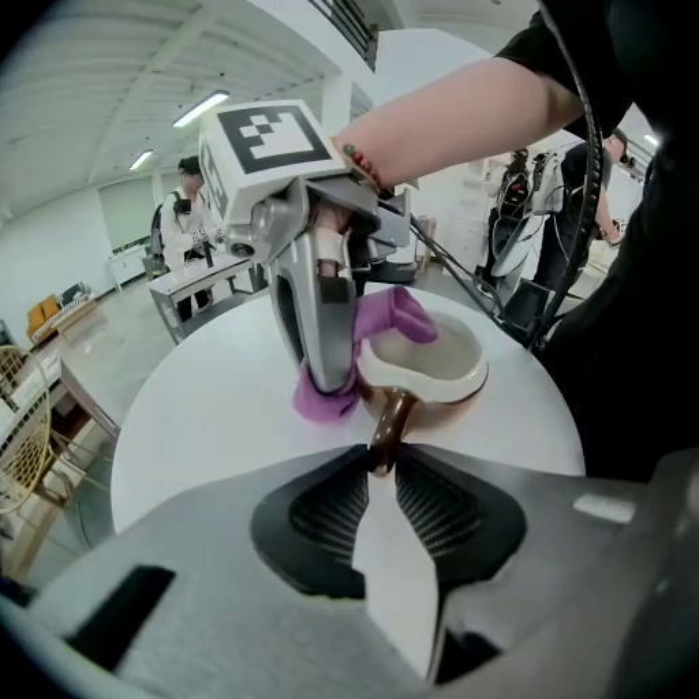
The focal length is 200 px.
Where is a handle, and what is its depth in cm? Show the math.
Location: (399, 402)
Endpoints: (372, 467), (401, 390)
Size in pixels = sqrt((401 - 372)**2 + (467 - 390)**2) = 82 px
Real size ~ 4.5 cm
Distance = focal length * real size / size in pixels = 200 * 4.5 / 82 = 11.0 cm
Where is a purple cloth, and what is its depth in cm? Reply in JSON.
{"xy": [387, 309], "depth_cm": 12.6}
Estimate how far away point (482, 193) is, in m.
2.35
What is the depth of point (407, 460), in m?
0.09
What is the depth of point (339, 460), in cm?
8.2
